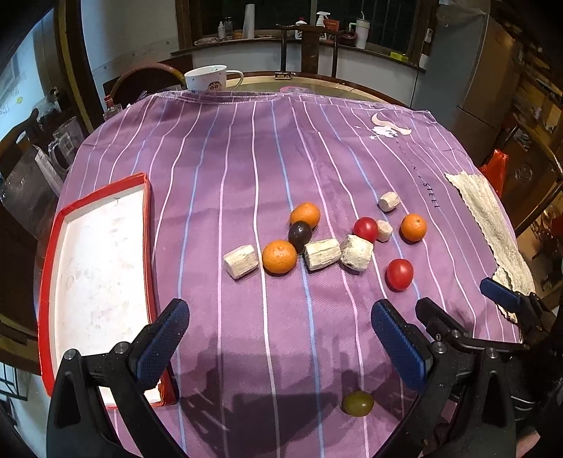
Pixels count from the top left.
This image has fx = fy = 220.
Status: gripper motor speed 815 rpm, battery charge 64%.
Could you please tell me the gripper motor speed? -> 815 rpm.
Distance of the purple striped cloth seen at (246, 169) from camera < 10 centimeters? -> no
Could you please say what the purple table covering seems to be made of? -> Woven fabric.
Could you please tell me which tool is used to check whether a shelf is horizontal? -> A spirit level.
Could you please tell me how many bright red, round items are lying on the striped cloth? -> There are two bright red, round items on the cloth.
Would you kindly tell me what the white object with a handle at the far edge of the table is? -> It is a mug.
